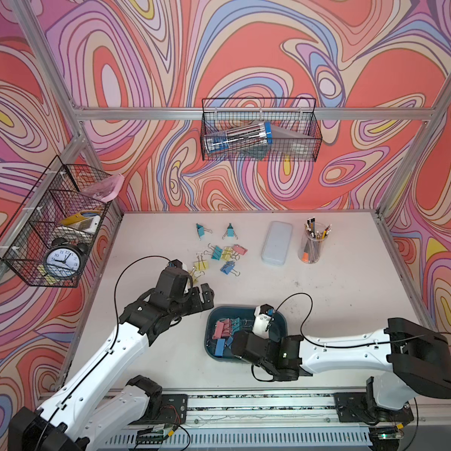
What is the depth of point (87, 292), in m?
1.019
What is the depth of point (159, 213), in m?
1.263
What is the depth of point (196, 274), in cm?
102.0
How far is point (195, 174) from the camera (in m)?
1.119
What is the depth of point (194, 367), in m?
0.825
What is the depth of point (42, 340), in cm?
78.9
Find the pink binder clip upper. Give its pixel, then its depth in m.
(241, 251), 1.079 m
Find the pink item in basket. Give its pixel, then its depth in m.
(105, 189), 0.786 m
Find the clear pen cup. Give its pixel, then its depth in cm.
(314, 235), 93.2 cm
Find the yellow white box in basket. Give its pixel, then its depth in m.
(89, 222), 0.753 m
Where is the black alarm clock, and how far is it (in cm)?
(63, 261), 68.6 cm
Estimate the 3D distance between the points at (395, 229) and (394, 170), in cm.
24.7
